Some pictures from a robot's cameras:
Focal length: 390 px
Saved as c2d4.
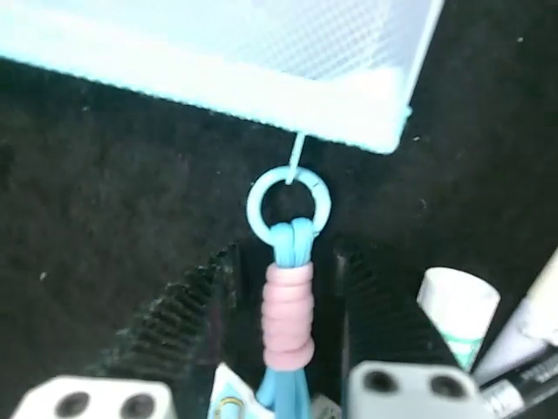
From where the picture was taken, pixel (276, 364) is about twelve centimetres away.
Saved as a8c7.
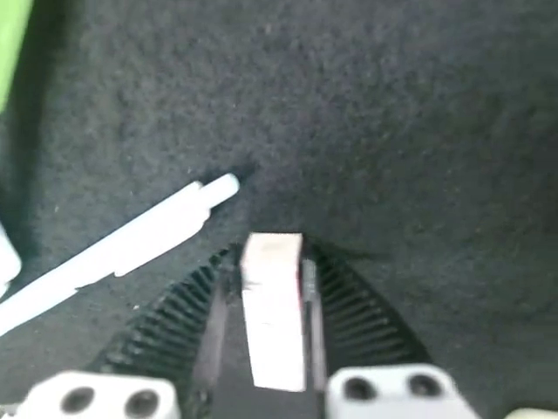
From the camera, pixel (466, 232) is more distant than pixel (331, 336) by two centimetres.
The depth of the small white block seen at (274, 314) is thirteen centimetres.
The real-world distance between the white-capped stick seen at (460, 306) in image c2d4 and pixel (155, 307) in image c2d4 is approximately eight centimetres.
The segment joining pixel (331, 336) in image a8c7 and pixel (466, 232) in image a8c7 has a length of five centimetres.
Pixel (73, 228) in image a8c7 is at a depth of thirteen centimetres.
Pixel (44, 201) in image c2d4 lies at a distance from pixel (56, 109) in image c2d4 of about three centimetres.
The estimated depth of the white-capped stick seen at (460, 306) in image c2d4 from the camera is eleven centimetres.
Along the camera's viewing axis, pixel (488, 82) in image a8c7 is nine centimetres out.
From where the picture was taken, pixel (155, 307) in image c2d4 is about ten centimetres away.
